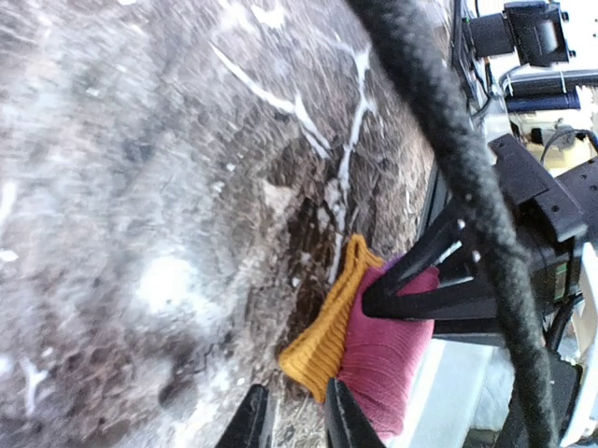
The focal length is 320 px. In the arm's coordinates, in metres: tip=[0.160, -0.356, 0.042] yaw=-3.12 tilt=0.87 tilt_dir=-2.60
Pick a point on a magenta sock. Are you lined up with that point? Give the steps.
Magenta sock: pixel (385, 349)
Where the gripper would land if lowered vertically: (236, 361)
Offset right in the image ≈ 0.058 m
Offset up in the image ≈ -0.006 m, ignoring height (the point only appears above the landing spot because of the viewpoint)
Image right, in the arm's axes = (cos(yaw), sin(yaw)) = (cos(-3.12), sin(-3.12)) = (-1.000, -0.022)
Image up, in the arm's axes = (-sin(yaw), cos(yaw)) = (0.022, -1.000)
Move = offset right × image right + offset up × image up = 0.058 × (-1.000, -0.022) + (-0.006) × (0.022, -1.000) = (-0.058, 0.005) m
New position = tip + move = (0.160, -0.356) + (-0.058, 0.005) = (0.102, -0.351) m
Distance to move = √((-0.058)² + 0.005²) = 0.058 m
Lined up (within 0.02 m)? 0.058 ≥ 0.02, so no
